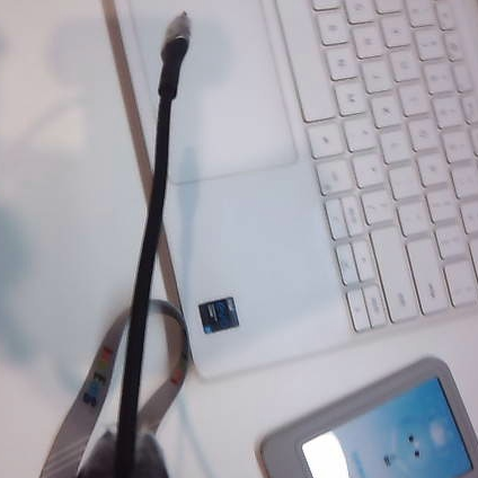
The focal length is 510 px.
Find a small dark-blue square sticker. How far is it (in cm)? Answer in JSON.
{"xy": [219, 313], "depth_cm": 24.6}
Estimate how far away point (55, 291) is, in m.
0.238
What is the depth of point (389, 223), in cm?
27.0
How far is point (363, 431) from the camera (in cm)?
25.5
